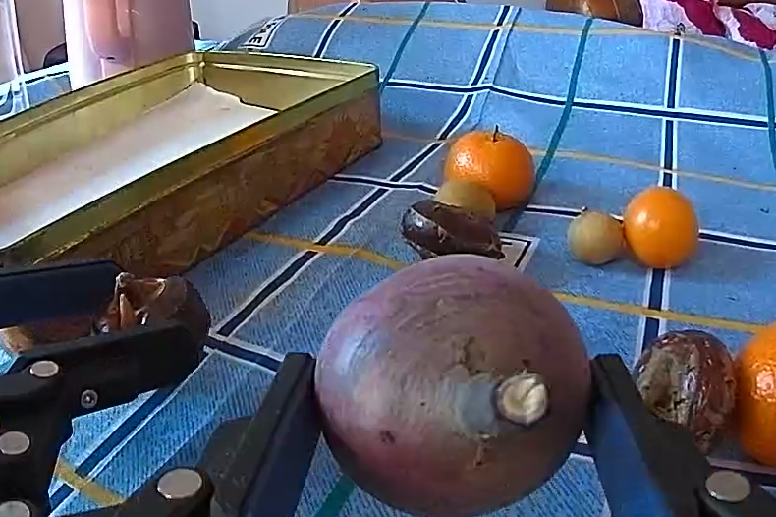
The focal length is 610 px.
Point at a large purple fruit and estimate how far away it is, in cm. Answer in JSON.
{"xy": [455, 374], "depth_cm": 9.1}
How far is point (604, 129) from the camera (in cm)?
41.4
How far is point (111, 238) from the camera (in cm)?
21.8
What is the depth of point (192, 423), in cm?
17.6
